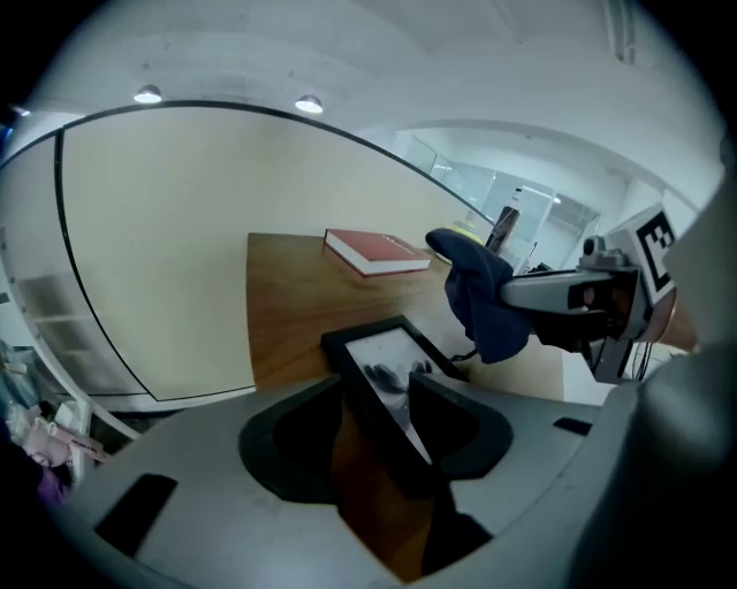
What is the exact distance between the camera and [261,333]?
6.01 inches

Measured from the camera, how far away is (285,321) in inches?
6.89

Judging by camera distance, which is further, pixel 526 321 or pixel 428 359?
pixel 428 359

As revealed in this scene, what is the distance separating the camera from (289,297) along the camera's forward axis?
0.687 feet

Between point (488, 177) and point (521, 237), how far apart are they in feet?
4.362

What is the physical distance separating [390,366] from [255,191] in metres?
0.404

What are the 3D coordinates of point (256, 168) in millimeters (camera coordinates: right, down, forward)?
(-230, -246, 266)

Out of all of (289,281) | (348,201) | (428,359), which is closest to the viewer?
(428,359)

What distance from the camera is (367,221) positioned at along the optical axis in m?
0.486

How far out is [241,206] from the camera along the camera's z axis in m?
0.291

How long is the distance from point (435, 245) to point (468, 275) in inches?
1.64

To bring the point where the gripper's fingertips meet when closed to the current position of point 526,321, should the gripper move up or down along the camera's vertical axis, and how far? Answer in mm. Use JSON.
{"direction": "up", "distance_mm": 25}

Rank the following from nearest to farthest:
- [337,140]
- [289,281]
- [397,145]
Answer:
[289,281]
[337,140]
[397,145]

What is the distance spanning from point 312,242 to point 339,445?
1.263 ft

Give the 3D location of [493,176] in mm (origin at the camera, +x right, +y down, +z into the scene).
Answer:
(2369, -2221, 2569)

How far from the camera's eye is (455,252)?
0.478 feet

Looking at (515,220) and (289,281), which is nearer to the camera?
(289,281)

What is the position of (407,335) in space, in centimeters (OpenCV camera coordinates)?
(4.3, 5.3, 20.1)

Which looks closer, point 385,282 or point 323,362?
point 323,362

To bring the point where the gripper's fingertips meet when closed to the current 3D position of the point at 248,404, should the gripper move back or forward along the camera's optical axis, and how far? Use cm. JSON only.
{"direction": "back", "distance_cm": 5.7}

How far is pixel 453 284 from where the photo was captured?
0.170m

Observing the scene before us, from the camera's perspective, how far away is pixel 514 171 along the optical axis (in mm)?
2253

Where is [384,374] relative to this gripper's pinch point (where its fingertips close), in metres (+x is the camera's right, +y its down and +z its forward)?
(0.004, 0.022, 0.037)

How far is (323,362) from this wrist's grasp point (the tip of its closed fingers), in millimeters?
66

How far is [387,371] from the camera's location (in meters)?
0.151

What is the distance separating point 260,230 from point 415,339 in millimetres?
389

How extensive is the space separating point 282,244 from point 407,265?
0.914 ft
